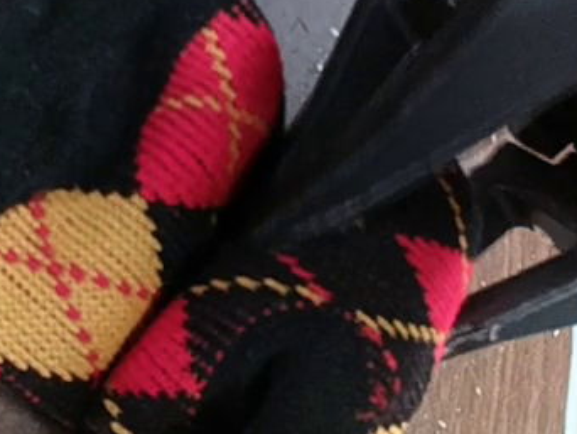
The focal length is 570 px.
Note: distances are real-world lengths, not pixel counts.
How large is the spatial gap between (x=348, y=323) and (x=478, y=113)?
0.126 ft

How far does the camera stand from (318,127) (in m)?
0.10

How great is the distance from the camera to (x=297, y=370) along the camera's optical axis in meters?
0.08

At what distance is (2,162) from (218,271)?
0.123ft

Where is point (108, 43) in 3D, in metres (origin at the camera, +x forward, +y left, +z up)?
(0.085, 0.029, 0.027)

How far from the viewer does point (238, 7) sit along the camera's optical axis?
9.5 cm

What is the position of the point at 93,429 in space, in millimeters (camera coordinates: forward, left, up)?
(84, 31, -35)

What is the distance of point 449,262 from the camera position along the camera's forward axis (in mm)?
99

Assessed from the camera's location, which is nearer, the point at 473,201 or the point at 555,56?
the point at 555,56

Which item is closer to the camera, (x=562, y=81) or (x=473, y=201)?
(x=562, y=81)

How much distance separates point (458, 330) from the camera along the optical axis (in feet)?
0.37

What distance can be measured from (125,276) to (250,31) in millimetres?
47

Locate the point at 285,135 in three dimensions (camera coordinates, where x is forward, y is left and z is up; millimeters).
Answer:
(107, 0, 15)

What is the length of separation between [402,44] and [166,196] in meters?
0.06

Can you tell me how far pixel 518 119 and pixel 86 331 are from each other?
0.07m

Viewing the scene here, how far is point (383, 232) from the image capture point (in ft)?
0.31

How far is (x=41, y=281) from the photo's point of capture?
7.9 centimetres

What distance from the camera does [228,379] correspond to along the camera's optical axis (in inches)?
3.17

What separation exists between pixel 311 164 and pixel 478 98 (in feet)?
0.10

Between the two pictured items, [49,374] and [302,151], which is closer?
[49,374]

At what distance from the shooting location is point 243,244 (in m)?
0.09
